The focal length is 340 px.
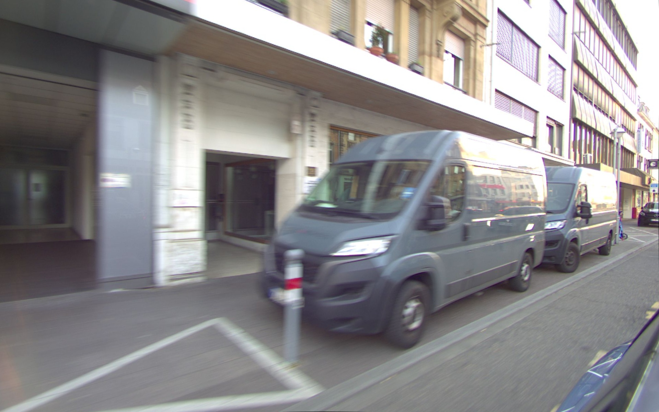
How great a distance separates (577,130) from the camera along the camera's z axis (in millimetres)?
21647

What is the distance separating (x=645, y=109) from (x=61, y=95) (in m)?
49.5

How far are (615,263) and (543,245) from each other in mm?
4314

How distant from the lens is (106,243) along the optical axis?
500cm

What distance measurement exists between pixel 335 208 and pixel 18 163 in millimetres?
13854

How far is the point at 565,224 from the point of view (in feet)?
24.3

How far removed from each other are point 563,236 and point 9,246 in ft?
41.8

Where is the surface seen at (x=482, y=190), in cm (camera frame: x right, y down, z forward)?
(208, -14, 450)

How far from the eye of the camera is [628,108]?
31.8 m

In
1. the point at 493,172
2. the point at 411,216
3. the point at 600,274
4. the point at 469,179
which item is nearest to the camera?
the point at 411,216

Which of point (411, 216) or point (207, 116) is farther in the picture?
point (207, 116)

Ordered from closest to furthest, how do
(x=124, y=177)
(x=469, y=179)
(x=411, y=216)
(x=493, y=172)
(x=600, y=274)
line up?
(x=411, y=216), (x=469, y=179), (x=493, y=172), (x=124, y=177), (x=600, y=274)

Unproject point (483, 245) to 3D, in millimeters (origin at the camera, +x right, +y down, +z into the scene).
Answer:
(2123, 565, 4577)

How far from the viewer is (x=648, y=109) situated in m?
36.4

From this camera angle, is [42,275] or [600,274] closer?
[42,275]

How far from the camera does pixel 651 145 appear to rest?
40324 mm

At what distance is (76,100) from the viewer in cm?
632

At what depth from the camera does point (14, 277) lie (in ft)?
18.1

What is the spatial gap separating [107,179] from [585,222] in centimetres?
974

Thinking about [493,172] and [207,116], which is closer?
[493,172]

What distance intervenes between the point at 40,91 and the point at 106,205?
104 inches

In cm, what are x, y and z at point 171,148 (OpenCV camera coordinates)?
(-258, -86, 571)

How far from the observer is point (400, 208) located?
3.59 m
